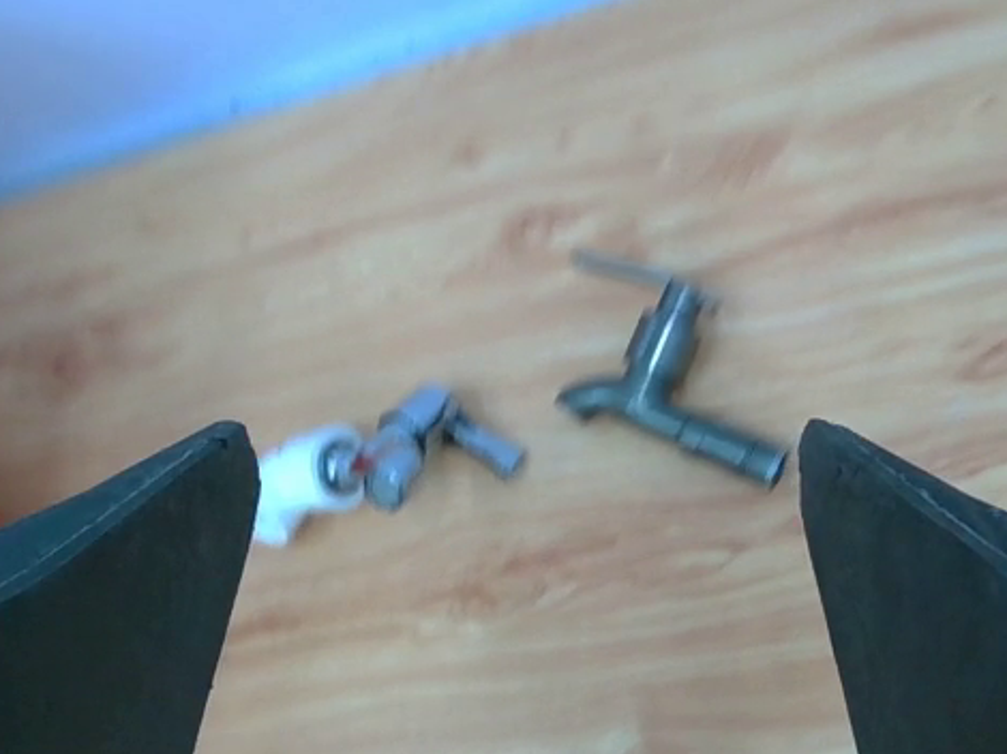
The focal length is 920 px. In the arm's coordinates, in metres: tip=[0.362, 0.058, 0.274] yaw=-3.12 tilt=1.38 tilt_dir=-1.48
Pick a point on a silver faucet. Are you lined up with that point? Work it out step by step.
Silver faucet: pixel (633, 393)
Where the gripper would land, going straight down: (727, 671)
Offset right in the picture ~ -0.027 m
Offset up in the picture ~ 0.119 m
Picture right, in the arm's axes = (cos(yaw), sin(yaw)) = (cos(-3.12), sin(-3.12)) = (-1.000, -0.022)
Picture up, in the arm's axes = (-sin(yaw), cos(yaw)) = (0.022, -1.000)
Move = offset right * picture right + offset up * picture up = -0.027 * (-1.000, -0.022) + 0.119 * (0.022, -1.000) = (0.030, -0.118) m
Goal = tip + move = (0.362, 0.058) + (0.030, -0.118) = (0.392, -0.060) m
Length of the move = sqrt(0.030**2 + (-0.118)**2) = 0.122 m
Lined up (within 0.02 m)? 0.122 >= 0.02, so no
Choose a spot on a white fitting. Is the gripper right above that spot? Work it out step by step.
White fitting: pixel (292, 487)
Where the gripper would land, going straight down: (727, 671)
Offset right in the picture ~ -0.190 m
Offset up in the picture ~ 0.086 m
Picture right, in the arm's axes = (cos(yaw), sin(yaw)) = (cos(-3.12), sin(-3.12)) = (-1.000, -0.022)
Picture up, in the arm's axes = (-sin(yaw), cos(yaw)) = (0.022, -1.000)
Move = offset right * picture right + offset up * picture up = -0.190 * (-1.000, -0.022) + 0.086 * (0.022, -1.000) = (0.192, -0.082) m
Goal = tip + move = (0.362, 0.058) + (0.192, -0.082) = (0.554, -0.024) m
Length of the move = sqrt(0.192**2 + (-0.082)**2) = 0.209 m
Lined up (within 0.02 m)? 0.209 >= 0.02, so no
